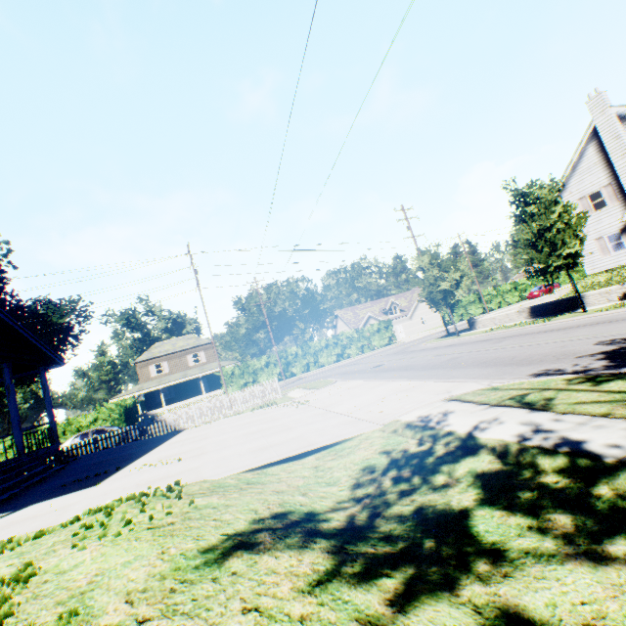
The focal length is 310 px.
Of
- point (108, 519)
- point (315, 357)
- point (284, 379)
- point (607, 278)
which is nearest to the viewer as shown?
point (108, 519)

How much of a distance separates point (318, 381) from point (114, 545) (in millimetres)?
18331

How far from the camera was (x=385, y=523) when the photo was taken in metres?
3.61

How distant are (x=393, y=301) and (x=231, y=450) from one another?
4783 centimetres

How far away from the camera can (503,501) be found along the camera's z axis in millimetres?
3391

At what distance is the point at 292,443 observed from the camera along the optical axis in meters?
7.55

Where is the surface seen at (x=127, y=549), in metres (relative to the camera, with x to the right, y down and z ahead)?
(-1.93, 2.46, 3.26)

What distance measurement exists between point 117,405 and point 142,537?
33.0 metres

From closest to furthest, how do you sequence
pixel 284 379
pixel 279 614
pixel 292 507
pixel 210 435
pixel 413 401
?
1. pixel 279 614
2. pixel 292 507
3. pixel 413 401
4. pixel 210 435
5. pixel 284 379

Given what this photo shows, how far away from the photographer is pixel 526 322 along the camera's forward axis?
18.4m

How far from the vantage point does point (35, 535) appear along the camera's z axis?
4398mm

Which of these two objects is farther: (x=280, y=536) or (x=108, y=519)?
(x=108, y=519)

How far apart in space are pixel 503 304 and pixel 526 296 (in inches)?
123

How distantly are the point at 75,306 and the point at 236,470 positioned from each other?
57883 millimetres

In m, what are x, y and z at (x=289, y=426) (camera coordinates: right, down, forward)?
(-0.74, 3.54, 9.72)

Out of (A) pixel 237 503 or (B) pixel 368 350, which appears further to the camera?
(B) pixel 368 350

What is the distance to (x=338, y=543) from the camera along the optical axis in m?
3.10

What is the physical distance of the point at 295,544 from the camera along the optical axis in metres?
3.03

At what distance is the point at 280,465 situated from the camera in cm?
656

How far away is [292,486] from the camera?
5039mm

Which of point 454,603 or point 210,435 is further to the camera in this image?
point 210,435

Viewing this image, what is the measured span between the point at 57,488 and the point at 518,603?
10601mm

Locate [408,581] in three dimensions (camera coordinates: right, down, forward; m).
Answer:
(0.77, 2.18, 2.54)
